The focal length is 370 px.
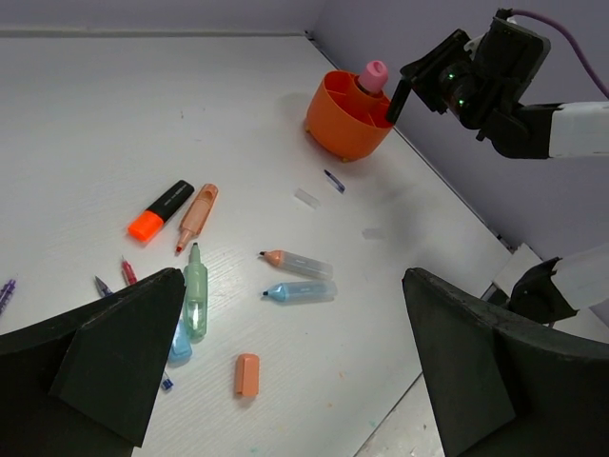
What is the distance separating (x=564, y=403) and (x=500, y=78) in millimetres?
472

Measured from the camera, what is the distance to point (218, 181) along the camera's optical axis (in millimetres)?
519

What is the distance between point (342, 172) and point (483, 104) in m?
0.258

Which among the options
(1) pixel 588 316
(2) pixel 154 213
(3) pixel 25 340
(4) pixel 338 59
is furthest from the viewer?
(4) pixel 338 59

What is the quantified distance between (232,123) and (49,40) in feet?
0.914

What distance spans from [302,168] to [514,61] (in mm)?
324

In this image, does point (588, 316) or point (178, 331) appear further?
point (588, 316)

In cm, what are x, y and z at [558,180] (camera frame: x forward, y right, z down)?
(70.3, 47.9, -10.2)

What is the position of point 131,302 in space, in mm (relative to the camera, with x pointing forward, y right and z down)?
(105, -50, 19)

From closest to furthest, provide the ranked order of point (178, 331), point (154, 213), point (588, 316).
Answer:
point (178, 331) → point (154, 213) → point (588, 316)

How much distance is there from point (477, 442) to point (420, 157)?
0.780 m

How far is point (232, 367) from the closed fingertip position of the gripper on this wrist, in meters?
0.276

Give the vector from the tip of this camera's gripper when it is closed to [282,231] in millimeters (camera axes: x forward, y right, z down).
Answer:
(369, -29, -19)

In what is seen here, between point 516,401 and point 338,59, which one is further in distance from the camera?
point 338,59

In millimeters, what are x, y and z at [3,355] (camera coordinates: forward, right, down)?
(63, -52, 21)

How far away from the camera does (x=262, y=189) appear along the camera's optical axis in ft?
1.794

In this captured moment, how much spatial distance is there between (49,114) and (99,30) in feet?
0.766

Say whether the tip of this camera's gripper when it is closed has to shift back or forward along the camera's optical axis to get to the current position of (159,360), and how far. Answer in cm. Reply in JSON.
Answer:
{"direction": "back", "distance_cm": 2.4}

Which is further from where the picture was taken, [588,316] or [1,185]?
[588,316]

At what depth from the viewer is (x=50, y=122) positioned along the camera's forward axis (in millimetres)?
455

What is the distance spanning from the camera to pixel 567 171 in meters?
0.690

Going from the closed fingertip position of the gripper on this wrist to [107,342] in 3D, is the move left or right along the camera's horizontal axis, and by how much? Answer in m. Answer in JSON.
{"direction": "left", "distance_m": 0.044}

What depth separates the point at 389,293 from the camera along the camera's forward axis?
0.544m

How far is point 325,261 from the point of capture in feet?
1.720

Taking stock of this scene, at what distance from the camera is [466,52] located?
20.18 inches

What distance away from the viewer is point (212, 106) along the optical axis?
0.603 metres

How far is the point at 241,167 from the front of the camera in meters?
0.555
